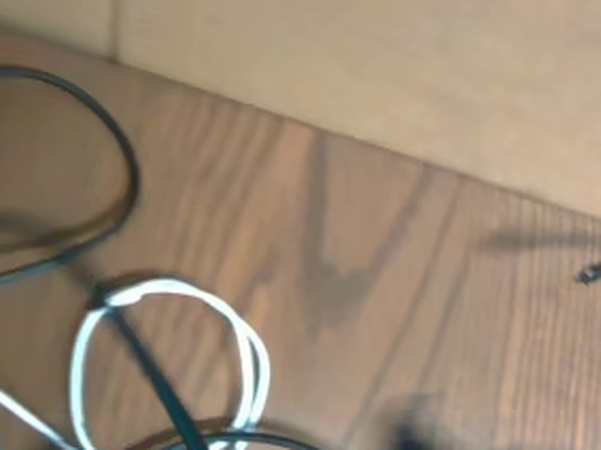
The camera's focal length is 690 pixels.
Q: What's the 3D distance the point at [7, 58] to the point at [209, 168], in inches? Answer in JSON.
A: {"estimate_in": 4.8}
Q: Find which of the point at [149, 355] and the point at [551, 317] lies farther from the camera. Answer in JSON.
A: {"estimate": "point at [551, 317]"}
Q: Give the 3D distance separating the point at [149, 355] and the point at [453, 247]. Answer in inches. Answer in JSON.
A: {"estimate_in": 6.7}
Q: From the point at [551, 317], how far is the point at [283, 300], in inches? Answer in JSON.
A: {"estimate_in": 5.7}
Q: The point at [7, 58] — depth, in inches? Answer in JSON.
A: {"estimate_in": 13.7}
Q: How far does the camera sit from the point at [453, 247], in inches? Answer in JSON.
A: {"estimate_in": 15.0}
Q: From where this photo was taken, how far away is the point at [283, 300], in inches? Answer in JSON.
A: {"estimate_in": 13.7}
